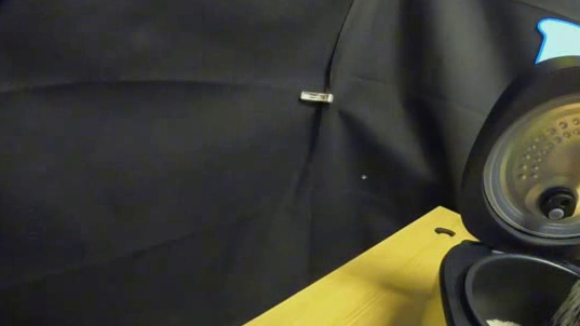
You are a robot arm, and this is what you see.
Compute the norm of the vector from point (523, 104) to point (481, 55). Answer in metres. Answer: 0.646 meters
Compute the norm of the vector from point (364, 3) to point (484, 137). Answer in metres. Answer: 0.808 meters
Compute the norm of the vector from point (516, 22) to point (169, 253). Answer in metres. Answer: 1.060 meters
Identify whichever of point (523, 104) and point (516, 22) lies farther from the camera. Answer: point (516, 22)
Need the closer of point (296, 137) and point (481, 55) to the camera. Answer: point (481, 55)
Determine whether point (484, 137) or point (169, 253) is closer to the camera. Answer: point (484, 137)
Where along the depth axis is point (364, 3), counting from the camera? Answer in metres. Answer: 0.903 meters
